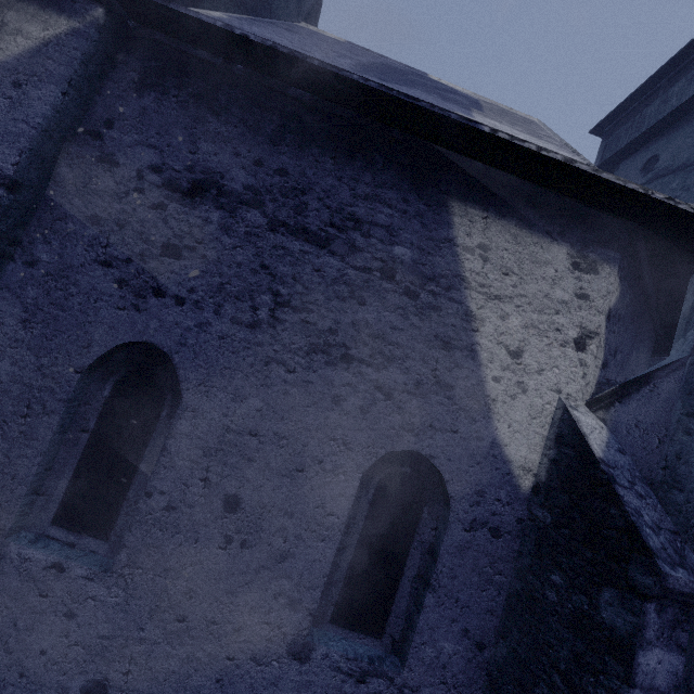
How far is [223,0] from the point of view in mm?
5062

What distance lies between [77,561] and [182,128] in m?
4.40

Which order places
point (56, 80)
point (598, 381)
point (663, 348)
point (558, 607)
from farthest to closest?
point (663, 348) → point (598, 381) → point (56, 80) → point (558, 607)

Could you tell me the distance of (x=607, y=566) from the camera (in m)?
2.81

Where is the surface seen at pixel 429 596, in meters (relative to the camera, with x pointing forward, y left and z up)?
(3.40, -0.81, -2.45)

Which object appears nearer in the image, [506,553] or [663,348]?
[506,553]

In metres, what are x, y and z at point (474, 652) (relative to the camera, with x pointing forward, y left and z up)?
(3.38, -1.24, -2.97)

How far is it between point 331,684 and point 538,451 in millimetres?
3006

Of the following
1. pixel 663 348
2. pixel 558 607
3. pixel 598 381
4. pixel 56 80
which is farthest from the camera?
pixel 663 348

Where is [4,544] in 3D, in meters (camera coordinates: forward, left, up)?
(3.17, 3.12, -1.81)

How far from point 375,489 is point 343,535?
0.56 metres

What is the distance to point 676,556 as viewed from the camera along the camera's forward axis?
8.96ft

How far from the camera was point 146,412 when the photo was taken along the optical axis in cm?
356

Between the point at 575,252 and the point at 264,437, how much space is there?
3.91 meters

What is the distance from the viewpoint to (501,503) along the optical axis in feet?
11.6

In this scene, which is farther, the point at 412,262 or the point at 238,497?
the point at 412,262

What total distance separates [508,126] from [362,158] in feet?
11.1

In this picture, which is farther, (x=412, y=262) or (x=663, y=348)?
(x=663, y=348)

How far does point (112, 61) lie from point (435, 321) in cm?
440

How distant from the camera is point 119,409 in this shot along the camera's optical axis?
3541mm

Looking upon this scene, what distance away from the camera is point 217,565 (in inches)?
129

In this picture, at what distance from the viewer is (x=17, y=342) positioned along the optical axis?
3.34 meters

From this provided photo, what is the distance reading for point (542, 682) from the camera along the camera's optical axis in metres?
2.92
